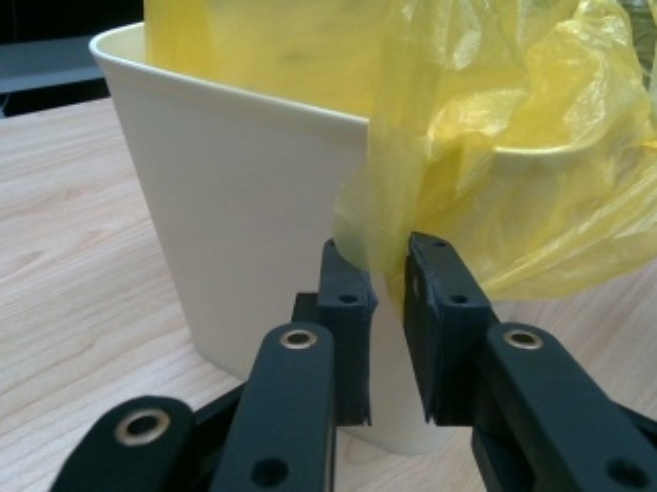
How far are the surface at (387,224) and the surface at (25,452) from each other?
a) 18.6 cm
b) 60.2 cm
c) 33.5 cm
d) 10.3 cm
a
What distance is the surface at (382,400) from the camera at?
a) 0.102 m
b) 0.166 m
b
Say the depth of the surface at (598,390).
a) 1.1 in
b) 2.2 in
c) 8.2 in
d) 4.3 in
b
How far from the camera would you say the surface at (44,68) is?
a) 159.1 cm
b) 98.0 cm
a
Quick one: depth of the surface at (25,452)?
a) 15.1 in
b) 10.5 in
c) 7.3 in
c
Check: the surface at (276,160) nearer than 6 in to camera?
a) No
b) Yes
b
